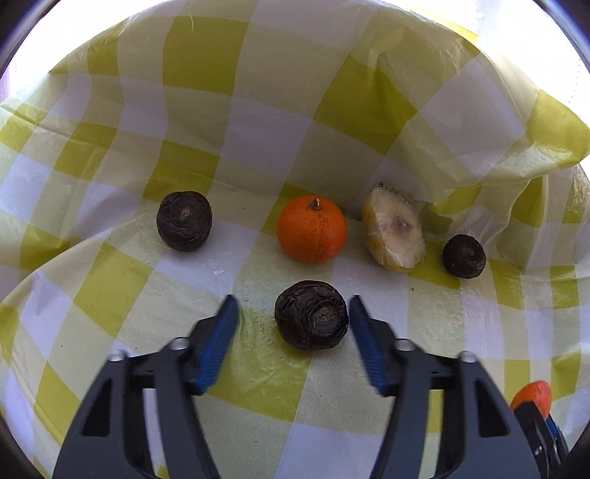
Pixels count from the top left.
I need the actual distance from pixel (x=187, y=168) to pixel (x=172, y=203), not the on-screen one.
5.3 centimeters.
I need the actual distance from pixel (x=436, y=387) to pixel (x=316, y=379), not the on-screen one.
6.6 centimeters.
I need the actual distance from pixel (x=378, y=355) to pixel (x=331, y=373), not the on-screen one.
4.9 centimeters.
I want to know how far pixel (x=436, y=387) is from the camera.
6.0 centimeters.
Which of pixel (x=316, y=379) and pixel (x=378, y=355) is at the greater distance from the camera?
Pixel (x=316, y=379).
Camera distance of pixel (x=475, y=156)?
9.8 centimeters.
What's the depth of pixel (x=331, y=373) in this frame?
11.0 centimeters.
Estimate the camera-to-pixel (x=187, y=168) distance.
17.2 centimeters.
